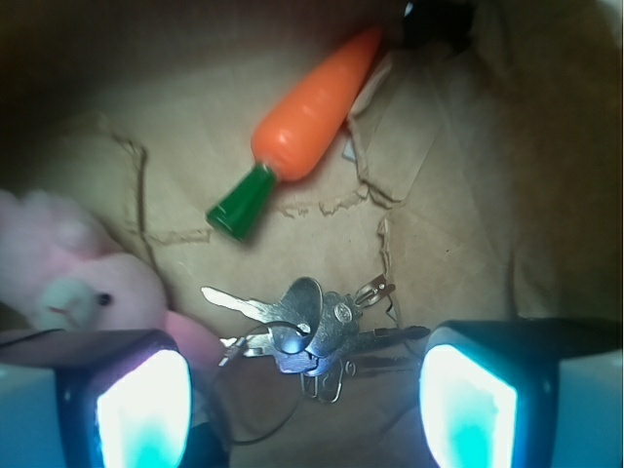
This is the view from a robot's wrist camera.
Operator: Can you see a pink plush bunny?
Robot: Yes
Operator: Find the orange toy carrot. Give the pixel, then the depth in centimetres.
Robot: (312, 111), 13.0 cm
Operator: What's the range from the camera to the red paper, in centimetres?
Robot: No red paper visible
